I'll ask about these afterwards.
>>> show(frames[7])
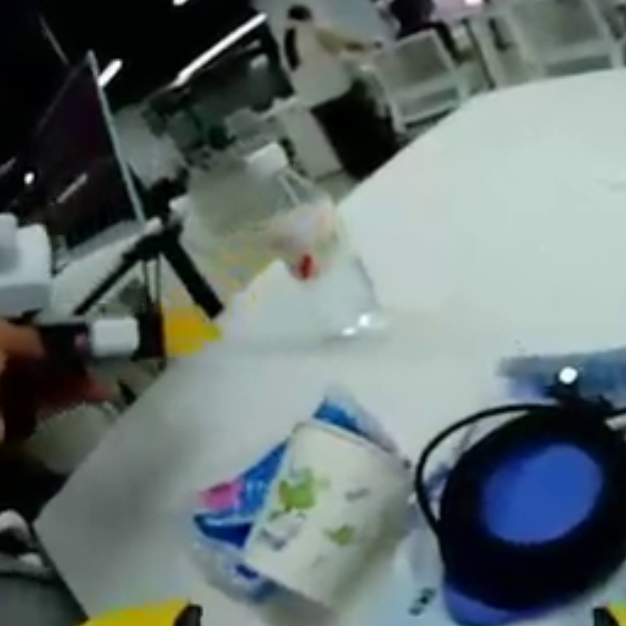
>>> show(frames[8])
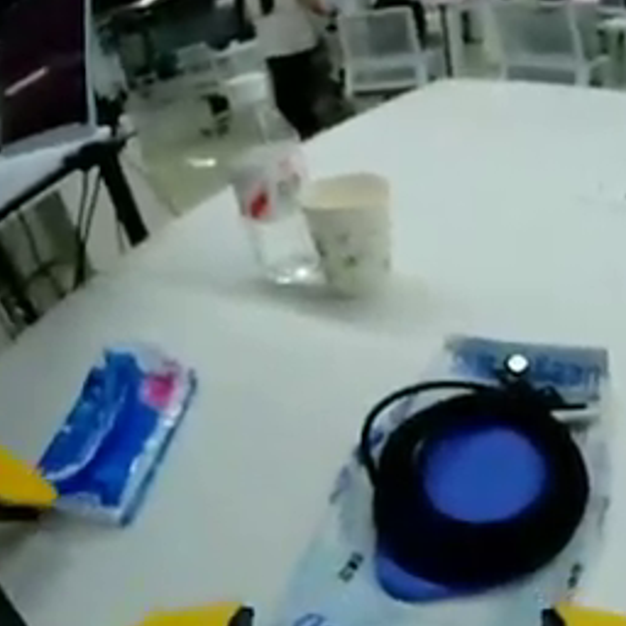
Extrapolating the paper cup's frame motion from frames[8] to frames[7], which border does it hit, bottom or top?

bottom

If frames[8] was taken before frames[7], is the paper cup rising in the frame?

no

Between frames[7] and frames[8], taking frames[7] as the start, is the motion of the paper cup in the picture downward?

no

